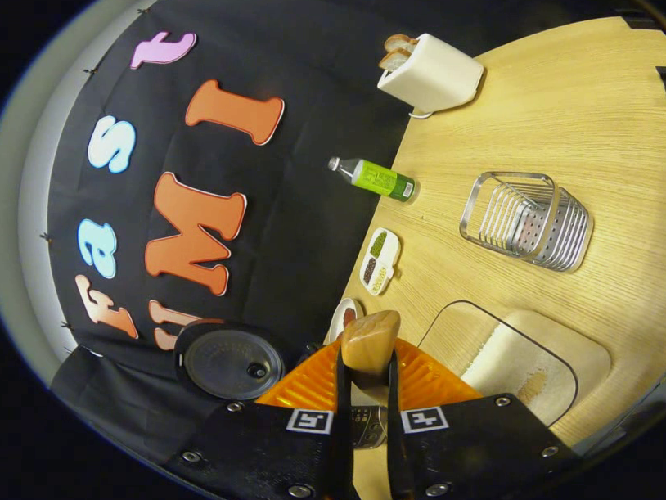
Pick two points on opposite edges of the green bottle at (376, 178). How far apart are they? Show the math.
Real size ≈ 20.0 cm
Edges: (329, 162), (414, 191)
Apparent size = √((414 - 329)² + (191 - 162)²) = 90 px
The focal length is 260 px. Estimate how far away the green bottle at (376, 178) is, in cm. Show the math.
Distance from the camera = focal length · real size / apparent size = 260 · 20.0 / 90 = 57.8 cm
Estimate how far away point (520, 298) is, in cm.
25.8
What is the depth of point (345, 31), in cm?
66.3
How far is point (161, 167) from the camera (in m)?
0.63
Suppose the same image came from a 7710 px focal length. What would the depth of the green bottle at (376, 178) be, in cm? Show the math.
Distance from the camera = focal length · real size / apparent size = 7710 · 20.0 / 90 = 1713.3 cm
